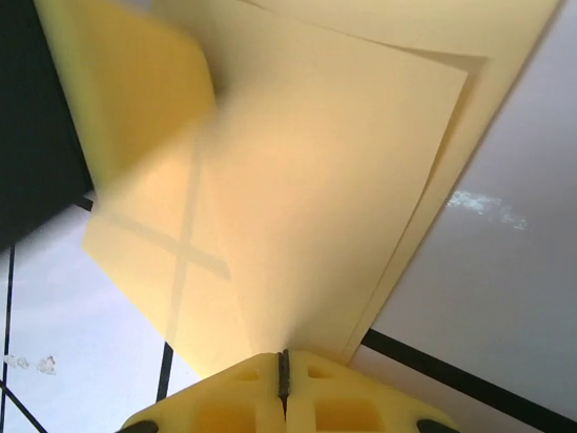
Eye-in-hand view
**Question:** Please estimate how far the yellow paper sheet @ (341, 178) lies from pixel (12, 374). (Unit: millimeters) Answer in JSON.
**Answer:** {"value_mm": 180}

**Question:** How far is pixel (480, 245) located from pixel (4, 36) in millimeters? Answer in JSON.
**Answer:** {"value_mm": 82}

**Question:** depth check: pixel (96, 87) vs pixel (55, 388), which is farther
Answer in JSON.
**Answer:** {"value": "pixel (55, 388)"}

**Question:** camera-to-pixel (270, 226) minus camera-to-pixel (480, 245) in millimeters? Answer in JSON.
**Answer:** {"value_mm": 24}

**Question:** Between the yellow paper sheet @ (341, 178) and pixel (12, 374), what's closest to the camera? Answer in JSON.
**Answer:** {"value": "yellow paper sheet @ (341, 178)"}

